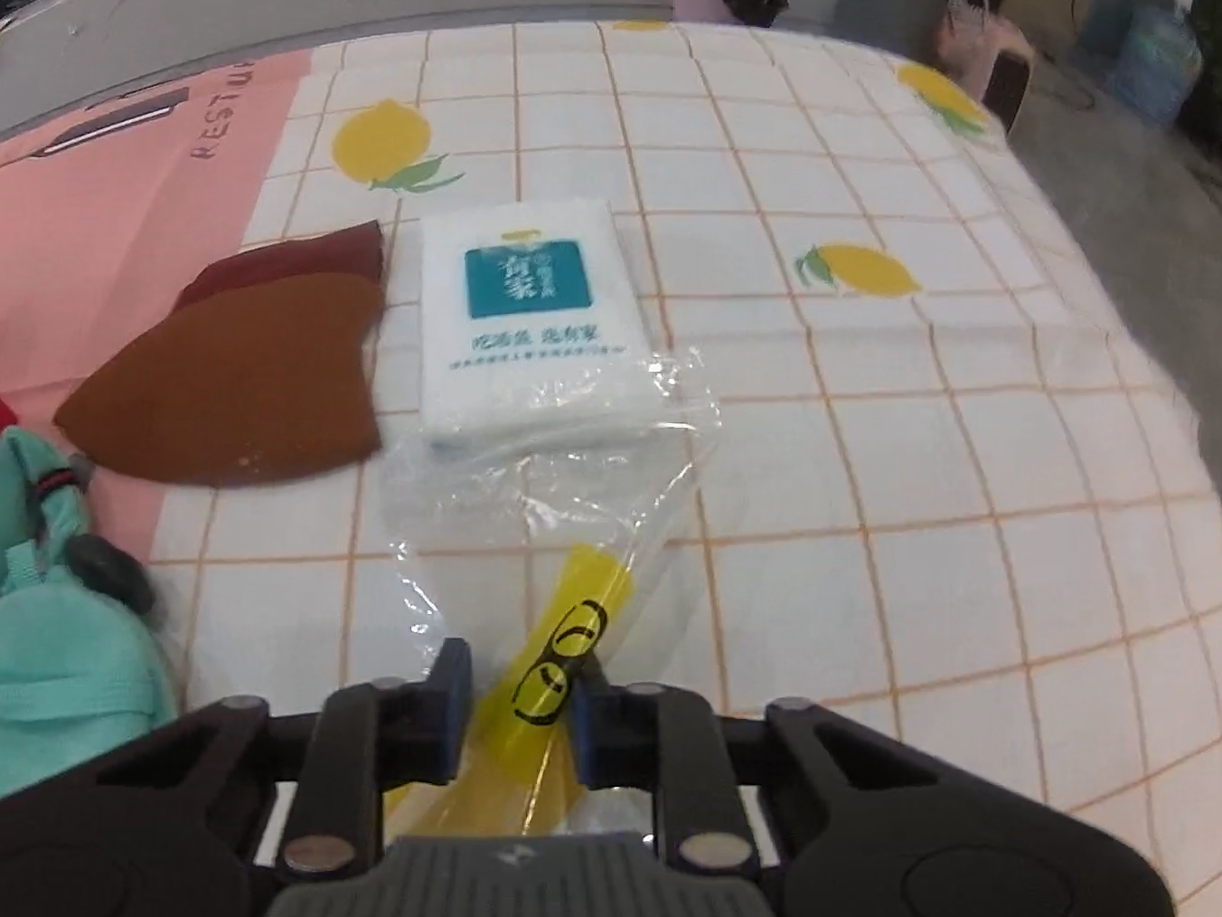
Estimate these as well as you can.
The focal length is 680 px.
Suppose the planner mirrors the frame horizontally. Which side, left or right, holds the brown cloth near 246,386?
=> Right
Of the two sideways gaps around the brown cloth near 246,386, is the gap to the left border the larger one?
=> No
